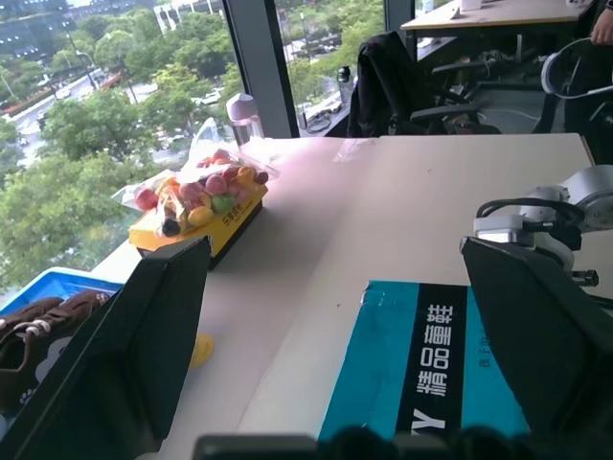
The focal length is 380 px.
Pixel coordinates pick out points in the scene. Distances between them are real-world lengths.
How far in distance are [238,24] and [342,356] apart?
112.9 centimetres

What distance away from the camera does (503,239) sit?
0.349m

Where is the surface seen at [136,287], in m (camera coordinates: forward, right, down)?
(0.070, -0.031, 0.010)

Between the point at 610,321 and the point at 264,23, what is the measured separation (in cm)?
127.7

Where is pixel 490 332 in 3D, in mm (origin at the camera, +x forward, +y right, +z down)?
(89, 44, 23)

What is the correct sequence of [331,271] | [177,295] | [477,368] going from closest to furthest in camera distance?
[177,295] < [477,368] < [331,271]

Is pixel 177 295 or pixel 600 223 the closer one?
pixel 177 295

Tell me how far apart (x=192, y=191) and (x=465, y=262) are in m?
0.462

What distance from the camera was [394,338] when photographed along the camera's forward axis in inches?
12.45

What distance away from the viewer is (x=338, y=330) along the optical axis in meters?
0.419

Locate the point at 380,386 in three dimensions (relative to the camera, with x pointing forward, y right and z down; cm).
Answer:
(28.5, 5.8, 11.5)

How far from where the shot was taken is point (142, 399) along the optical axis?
0.212ft

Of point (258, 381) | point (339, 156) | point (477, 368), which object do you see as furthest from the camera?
point (339, 156)

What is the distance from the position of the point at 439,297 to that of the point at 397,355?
0.236 feet

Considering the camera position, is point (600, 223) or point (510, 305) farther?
point (600, 223)

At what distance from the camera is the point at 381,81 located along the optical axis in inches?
44.55

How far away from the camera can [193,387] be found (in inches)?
15.32

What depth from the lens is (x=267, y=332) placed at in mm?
432

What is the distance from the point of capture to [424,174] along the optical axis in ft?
2.099

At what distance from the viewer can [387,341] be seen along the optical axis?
31.6 cm

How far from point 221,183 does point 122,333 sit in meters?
0.500

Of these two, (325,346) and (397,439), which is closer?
(397,439)

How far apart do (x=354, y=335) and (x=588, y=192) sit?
0.805 ft
